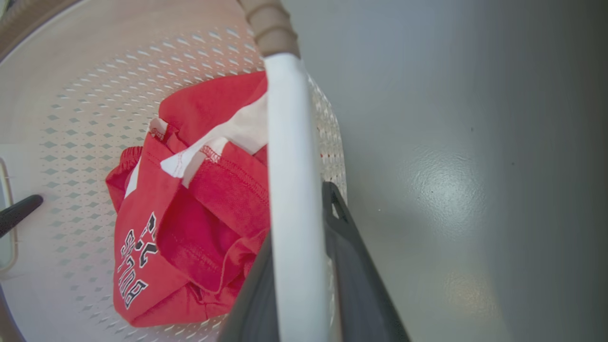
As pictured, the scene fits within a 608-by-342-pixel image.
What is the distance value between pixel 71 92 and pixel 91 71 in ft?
0.096

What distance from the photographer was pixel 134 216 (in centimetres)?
18.4

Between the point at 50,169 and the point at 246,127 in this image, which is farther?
the point at 50,169

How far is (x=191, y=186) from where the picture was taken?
0.147 meters

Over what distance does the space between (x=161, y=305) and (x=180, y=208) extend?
0.072 metres

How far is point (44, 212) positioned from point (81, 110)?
0.314ft

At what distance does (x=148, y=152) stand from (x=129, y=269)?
3.56 inches

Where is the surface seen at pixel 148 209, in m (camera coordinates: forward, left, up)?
(0.167, 0.114, -0.028)

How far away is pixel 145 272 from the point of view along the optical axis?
0.159 meters

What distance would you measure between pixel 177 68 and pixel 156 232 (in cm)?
13.0

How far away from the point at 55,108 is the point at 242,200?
0.186 m

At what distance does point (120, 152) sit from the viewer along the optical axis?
23.3 centimetres

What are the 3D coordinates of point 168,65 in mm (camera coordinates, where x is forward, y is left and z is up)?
(185, 110, 85)

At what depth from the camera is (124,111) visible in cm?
21.4

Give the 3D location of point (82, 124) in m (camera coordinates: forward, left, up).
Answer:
(0.204, 0.202, 0.042)

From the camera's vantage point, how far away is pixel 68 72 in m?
0.163

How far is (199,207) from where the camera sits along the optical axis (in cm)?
15.6

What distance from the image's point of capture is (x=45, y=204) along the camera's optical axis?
19.5cm

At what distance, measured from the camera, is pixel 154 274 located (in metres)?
0.154
